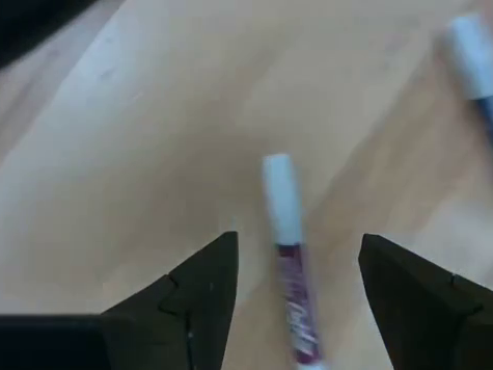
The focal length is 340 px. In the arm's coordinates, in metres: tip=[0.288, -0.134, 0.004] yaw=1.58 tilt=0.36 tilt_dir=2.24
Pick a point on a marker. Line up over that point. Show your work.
Marker: at (281, 190)
Spot straight below the gripper: (288, 237)
Error right in the image ≈ -0.003 m
Error up in the image ≈ 0.017 m
Image right, in the arm's axes = (cos(yaw), sin(yaw)) = (cos(1.58), sin(1.58)) = (-0.009, 1.000)
Image up, in the arm's axes = (-sin(yaw), cos(yaw)) = (-1.000, -0.009)
Move = error right * image right + error up * image up = -0.003 * (-0.009, 1.000) + 0.017 * (-1.000, -0.009) = (-0.017, -0.003) m
New position = tip + move = (0.288, -0.134) + (-0.017, -0.003) = (0.271, -0.137) m
Length of the move = sqrt((-0.017)^2 + (-0.003)^2) = 0.017 m
Lined up to begin with (within 0.02 m)? 0.017 < 0.02, so yes
